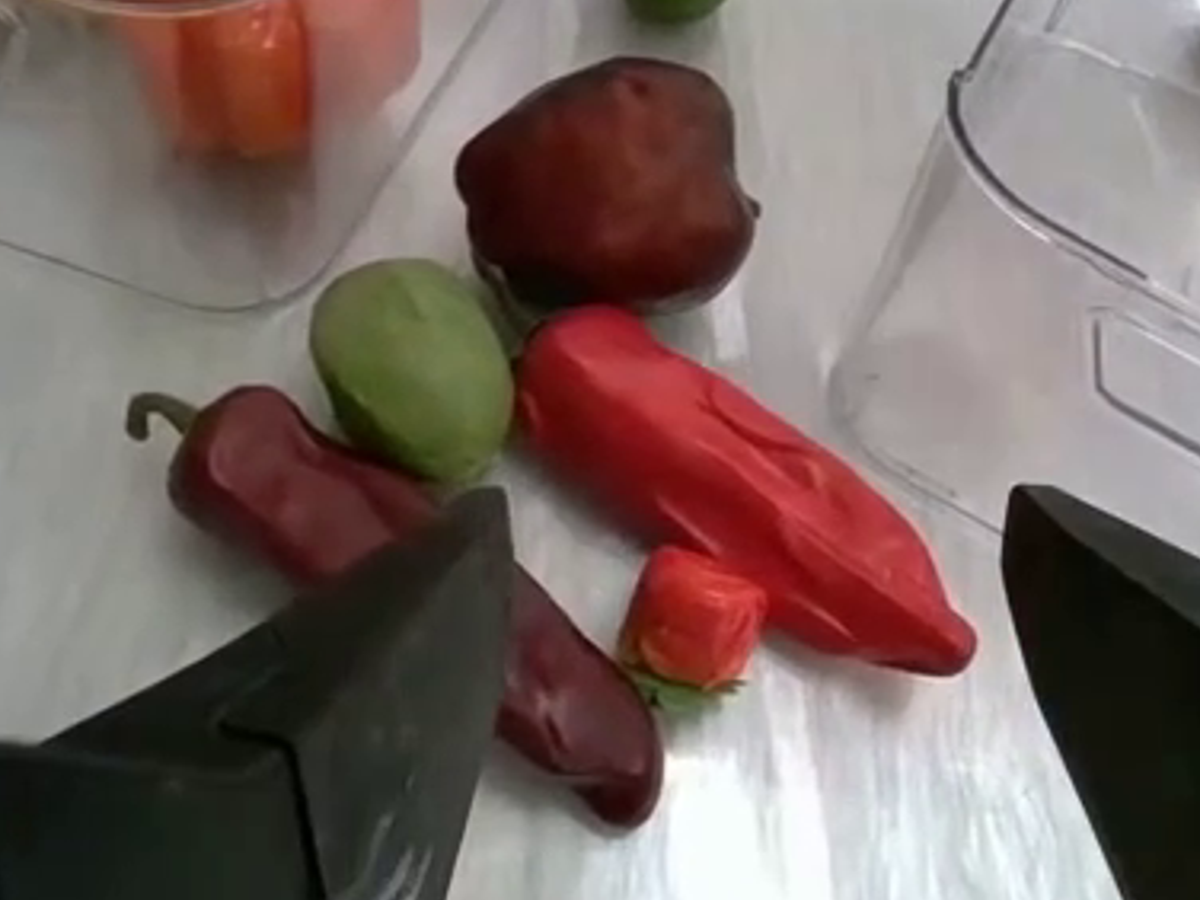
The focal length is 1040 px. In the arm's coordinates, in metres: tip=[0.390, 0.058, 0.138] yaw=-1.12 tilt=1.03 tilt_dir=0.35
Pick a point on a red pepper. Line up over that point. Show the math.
Red pepper: pixel (729, 483)
Where the gripper would land: (603, 845)
Error right in the picture ~ 0.022 m
Error up in the picture ~ 0.073 m
Picture right, in the arm's axes = (cos(yaw), sin(yaw)) = (cos(-1.12), sin(-1.12)) = (0.436, -0.900)
Picture up, in the arm's axes = (-sin(yaw), cos(yaw)) = (0.900, 0.436)
Move = error right * picture right + error up * picture up = 0.022 * (0.436, -0.900) + 0.073 * (0.900, 0.436) = (0.075, 0.012) m
Target = tip + move = (0.390, 0.058) + (0.075, 0.012) = (0.465, 0.070) m
Distance to move = sqrt(0.075**2 + 0.012**2) = 0.076 m
Lined up to begin with (within 0.02 m)? 0.076 >= 0.02, so no
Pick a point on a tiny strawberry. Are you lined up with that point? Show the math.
Tiny strawberry: pixel (694, 617)
Where the gripper would land: (603, 845)
Error right in the picture ~ 0.014 m
Error up in the picture ~ 0.041 m
Picture right, in the arm's axes = (cos(yaw), sin(yaw)) = (cos(-1.12), sin(-1.12)) = (0.436, -0.900)
Picture up, in the arm's axes = (-sin(yaw), cos(yaw)) = (0.900, 0.436)
Move = error right * picture right + error up * picture up = 0.014 * (0.436, -0.900) + 0.041 * (0.900, 0.436) = (0.043, 0.005) m
Target = tip + move = (0.390, 0.058) + (0.043, 0.005) = (0.433, 0.063) m
Distance to move = sqrt(0.043**2 + 0.005**2) = 0.043 m
Lined up (within 0.02 m)? 0.043 >= 0.02, so no
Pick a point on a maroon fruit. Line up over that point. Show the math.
Maroon fruit: pixel (601, 183)
Where the gripper would land: (603, 845)
Error right in the picture ~ -0.014 m
Error up in the picture ~ 0.131 m
Picture right, in the arm's axes = (cos(yaw), sin(yaw)) = (cos(-1.12), sin(-1.12)) = (0.436, -0.900)
Picture up, in the arm's axes = (-sin(yaw), cos(yaw)) = (0.900, 0.436)
Move = error right * picture right + error up * picture up = -0.014 * (0.436, -0.900) + 0.131 * (0.900, 0.436) = (0.112, 0.070) m
Target = tip + move = (0.390, 0.058) + (0.112, 0.070) = (0.502, 0.128) m
Distance to move = sqrt(0.112**2 + 0.070**2) = 0.132 m
Lined up to begin with (within 0.02 m)? 0.132 >= 0.02, so no
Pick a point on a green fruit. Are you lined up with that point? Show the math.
Green fruit: pixel (413, 368)
Where the gripper would land: (603, 845)
Error right in the picture ~ -0.051 m
Error up in the picture ~ 0.086 m
Picture right, in the arm's axes = (cos(yaw), sin(yaw)) = (cos(-1.12), sin(-1.12)) = (0.436, -0.900)
Picture up, in the arm's axes = (-sin(yaw), cos(yaw)) = (0.900, 0.436)
Move = error right * picture right + error up * picture up = -0.051 * (0.436, -0.900) + 0.086 * (0.900, 0.436) = (0.055, 0.083) m
Target = tip + move = (0.390, 0.058) + (0.055, 0.083) = (0.445, 0.141) m
Distance to move = sqrt(0.055**2 + 0.083**2) = 0.100 m
Lined up (within 0.02 m)? 0.100 >= 0.02, so no
